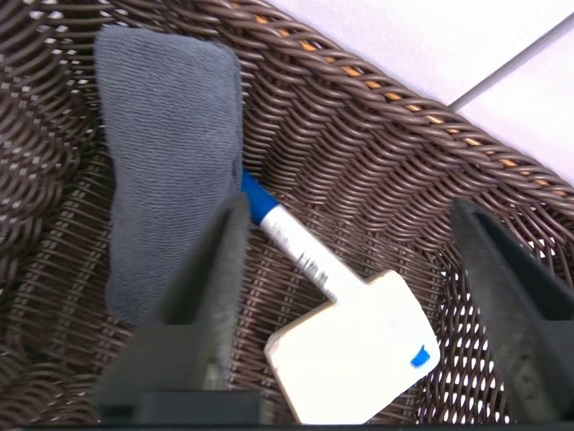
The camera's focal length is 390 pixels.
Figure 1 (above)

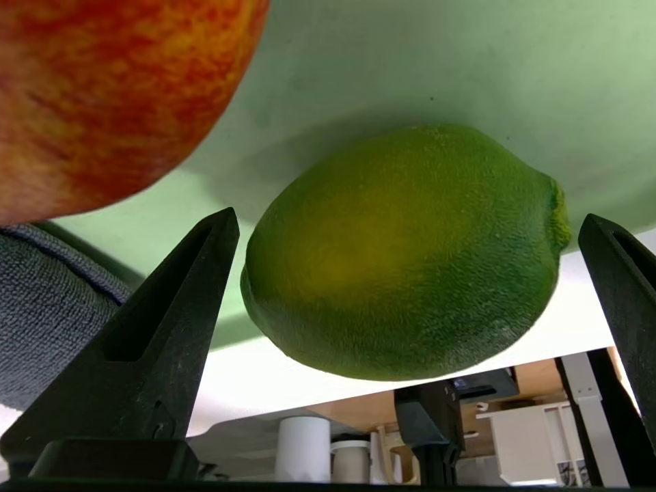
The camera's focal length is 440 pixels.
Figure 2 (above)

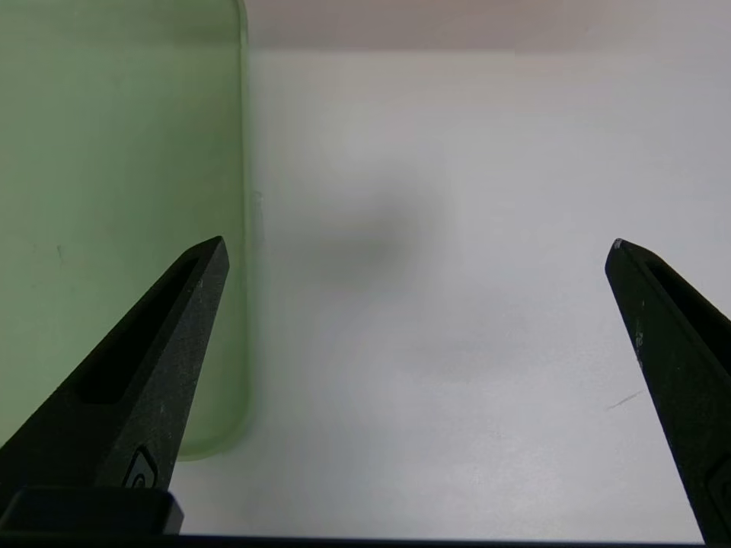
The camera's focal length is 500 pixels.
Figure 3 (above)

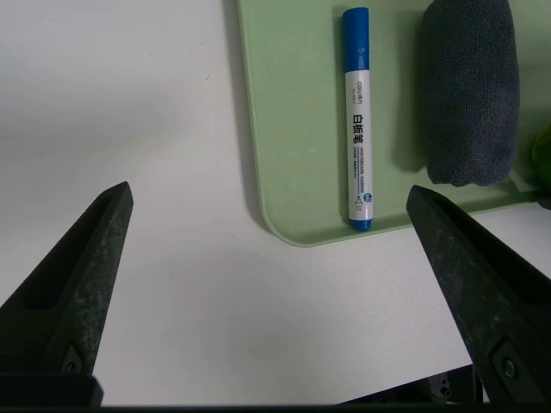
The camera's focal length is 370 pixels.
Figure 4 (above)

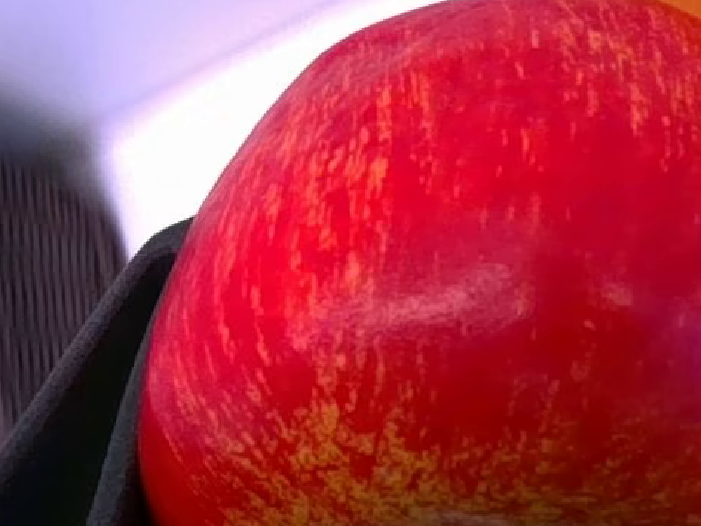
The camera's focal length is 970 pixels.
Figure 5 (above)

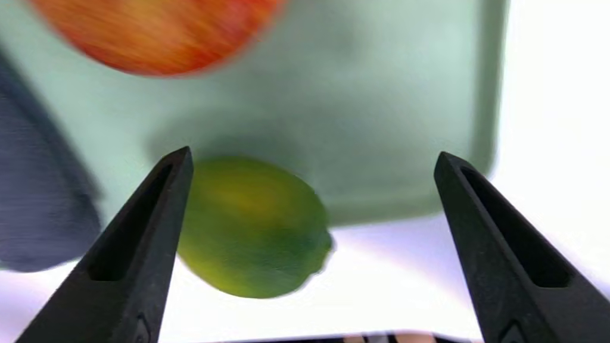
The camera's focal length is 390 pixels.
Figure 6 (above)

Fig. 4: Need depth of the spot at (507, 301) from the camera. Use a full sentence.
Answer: Seen from the camera, the spot at (507, 301) lies at a depth of 8.2 cm.
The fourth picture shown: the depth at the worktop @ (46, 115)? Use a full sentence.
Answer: The worktop @ (46, 115) sits 20.2 cm from the camera.
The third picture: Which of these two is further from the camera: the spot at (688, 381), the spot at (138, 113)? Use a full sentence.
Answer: Measured from the camera, the farther of the spot at (688, 381) and the spot at (138, 113) is the spot at (138, 113).
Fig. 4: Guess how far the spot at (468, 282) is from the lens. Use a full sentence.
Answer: The depth at the spot at (468, 282) is 9.7 cm.
